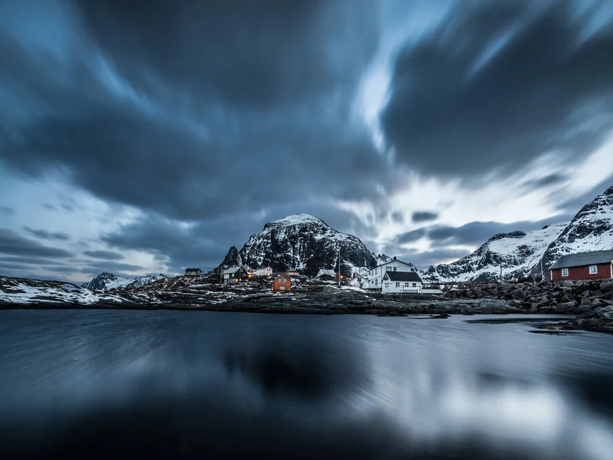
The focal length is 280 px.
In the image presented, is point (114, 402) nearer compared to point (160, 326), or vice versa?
point (114, 402)

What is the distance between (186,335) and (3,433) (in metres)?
14.5

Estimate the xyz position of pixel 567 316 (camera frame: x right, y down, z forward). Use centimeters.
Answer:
(2954, 1002, 3141)

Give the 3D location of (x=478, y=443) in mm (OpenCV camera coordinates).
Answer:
(3110, 3895, 5036)

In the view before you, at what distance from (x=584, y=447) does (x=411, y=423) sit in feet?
9.75

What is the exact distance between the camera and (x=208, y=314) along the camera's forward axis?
37.9m

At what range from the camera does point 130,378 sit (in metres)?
9.26

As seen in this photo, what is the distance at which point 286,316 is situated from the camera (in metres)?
35.1

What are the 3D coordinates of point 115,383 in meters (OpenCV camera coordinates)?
(-5.84, 4.76, 8.76)

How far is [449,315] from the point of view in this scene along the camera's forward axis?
3710 cm

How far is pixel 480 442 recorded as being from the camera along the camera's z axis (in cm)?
511

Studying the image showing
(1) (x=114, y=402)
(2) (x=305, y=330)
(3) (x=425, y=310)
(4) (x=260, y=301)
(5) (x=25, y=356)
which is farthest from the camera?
(4) (x=260, y=301)

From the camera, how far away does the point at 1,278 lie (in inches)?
1957

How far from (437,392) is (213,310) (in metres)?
43.3

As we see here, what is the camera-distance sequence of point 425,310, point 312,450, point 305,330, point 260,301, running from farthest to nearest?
point 260,301
point 425,310
point 305,330
point 312,450

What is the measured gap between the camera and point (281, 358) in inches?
493

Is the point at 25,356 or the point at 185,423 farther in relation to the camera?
the point at 25,356

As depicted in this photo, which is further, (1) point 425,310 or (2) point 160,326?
(1) point 425,310

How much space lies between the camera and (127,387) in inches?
327

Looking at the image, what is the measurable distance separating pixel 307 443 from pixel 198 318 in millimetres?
30136

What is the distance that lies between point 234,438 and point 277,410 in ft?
5.54

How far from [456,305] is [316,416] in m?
42.5

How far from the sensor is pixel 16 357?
41.9 feet
